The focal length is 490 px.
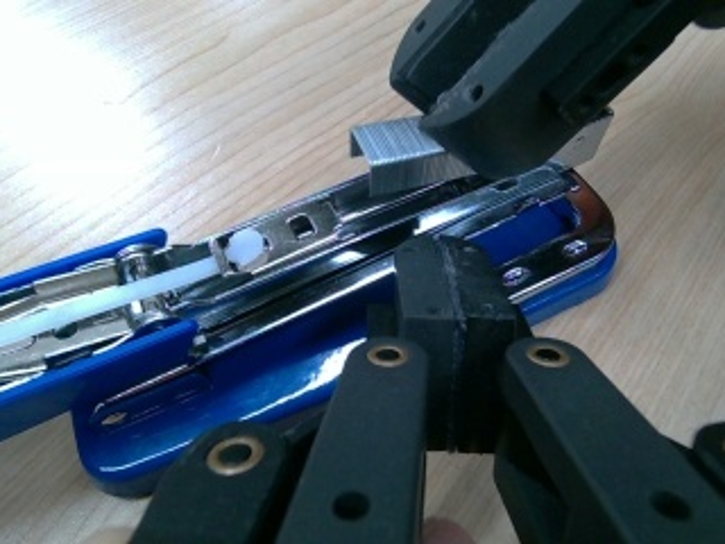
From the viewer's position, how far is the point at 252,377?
0.103 m

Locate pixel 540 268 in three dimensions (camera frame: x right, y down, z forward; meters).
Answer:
(0.041, -0.001, 0.112)

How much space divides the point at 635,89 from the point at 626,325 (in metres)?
0.101

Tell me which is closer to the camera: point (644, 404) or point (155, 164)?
point (644, 404)

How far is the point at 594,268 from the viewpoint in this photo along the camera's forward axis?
11.6cm

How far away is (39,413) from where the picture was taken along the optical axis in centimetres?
8.8

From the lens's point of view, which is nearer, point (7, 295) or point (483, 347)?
point (483, 347)

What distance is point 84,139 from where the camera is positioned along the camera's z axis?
0.163 meters

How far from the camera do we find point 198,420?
9.9cm

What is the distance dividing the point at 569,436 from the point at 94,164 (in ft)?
0.517

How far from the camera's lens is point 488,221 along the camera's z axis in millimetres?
116

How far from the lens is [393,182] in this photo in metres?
0.098

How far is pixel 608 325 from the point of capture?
0.121m

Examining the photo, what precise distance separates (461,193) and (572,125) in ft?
0.120

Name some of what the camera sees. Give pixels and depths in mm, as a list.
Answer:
- strip [399,155]: 95 mm
- metal staple channel [361,232]: 103 mm

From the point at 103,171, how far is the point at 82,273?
0.240 ft

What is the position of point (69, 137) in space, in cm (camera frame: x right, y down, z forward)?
(-9.5, -4.4, 16.4)

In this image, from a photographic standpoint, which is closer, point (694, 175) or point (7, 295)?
point (7, 295)
